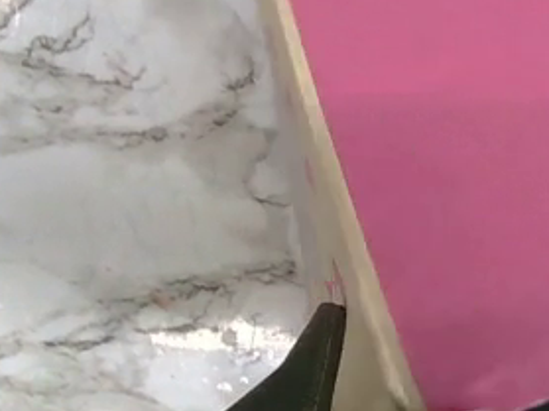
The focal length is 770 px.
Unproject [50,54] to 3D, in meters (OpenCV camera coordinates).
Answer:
(-0.098, -0.067, 0.360)

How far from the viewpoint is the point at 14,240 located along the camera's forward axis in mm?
364

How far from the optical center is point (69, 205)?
370 millimetres

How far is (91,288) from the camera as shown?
1.237ft

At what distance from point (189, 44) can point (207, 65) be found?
0.042 feet

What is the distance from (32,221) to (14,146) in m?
0.03

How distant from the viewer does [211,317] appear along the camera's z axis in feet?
1.30

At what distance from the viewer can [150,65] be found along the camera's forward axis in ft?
1.22

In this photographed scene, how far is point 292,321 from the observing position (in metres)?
0.41

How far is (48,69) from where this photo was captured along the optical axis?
36.0 cm

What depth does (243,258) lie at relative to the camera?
39.8 cm

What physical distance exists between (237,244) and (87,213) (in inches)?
2.88

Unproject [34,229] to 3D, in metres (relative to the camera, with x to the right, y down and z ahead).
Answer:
(-0.107, 0.011, 0.367)

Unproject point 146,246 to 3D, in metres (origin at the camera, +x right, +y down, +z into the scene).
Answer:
(-0.060, 0.020, 0.382)

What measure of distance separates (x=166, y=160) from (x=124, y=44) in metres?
0.06

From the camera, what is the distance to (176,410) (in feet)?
1.30
